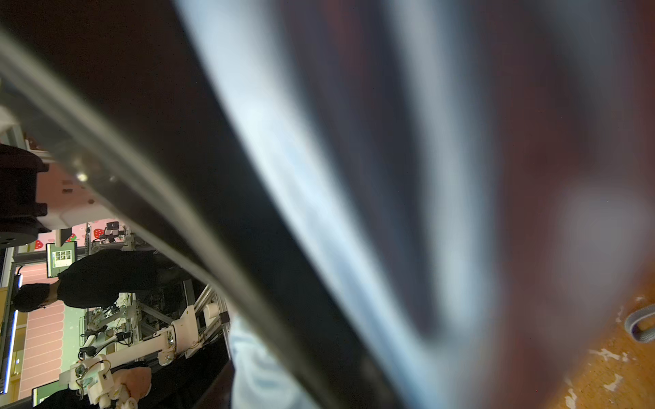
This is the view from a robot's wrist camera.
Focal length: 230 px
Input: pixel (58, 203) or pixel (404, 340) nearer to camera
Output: pixel (404, 340)
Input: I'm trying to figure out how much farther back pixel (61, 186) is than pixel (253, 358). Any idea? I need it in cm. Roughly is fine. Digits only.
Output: 14
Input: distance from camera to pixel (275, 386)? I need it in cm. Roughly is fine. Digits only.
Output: 5
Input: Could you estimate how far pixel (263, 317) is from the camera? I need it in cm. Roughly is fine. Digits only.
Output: 5
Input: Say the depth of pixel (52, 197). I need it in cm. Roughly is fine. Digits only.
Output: 22
